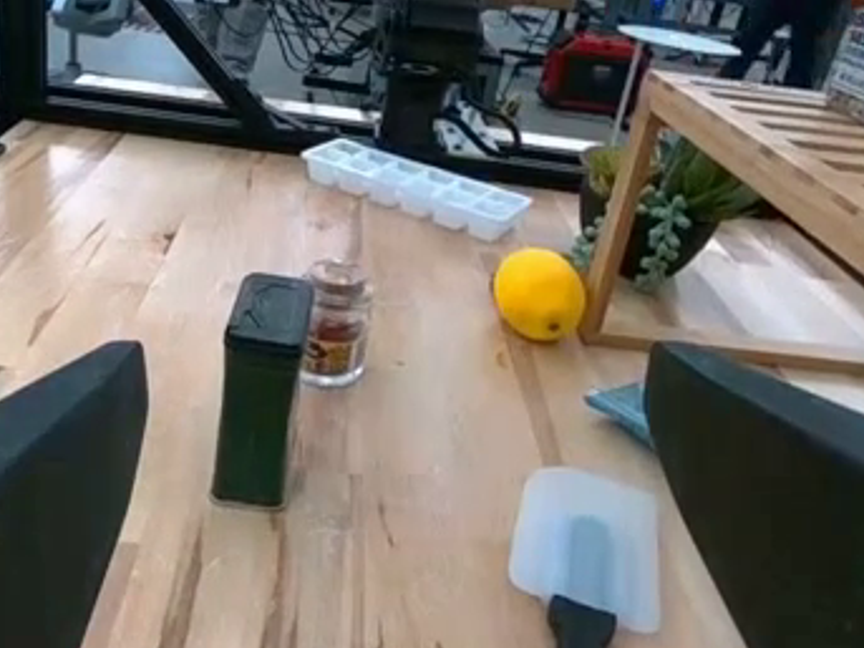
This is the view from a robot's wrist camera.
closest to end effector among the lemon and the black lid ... The black lid.
